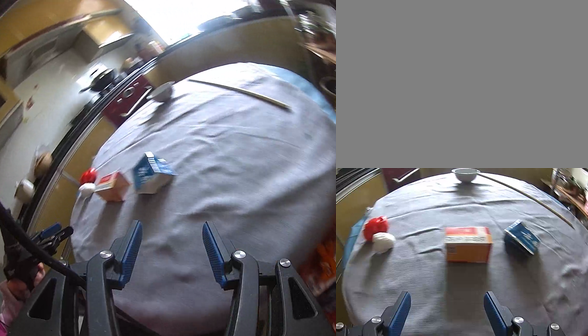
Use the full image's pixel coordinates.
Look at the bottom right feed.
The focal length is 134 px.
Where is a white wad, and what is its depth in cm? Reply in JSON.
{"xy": [383, 242], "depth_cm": 26.9}
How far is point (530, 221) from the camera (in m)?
0.321
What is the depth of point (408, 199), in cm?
45.9
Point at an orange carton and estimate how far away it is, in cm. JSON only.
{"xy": [467, 244], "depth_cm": 22.1}
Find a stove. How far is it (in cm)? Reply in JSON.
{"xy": [400, 170], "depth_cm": 74.1}
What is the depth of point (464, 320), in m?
0.183
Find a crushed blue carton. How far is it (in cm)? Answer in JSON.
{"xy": [521, 239], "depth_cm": 22.6}
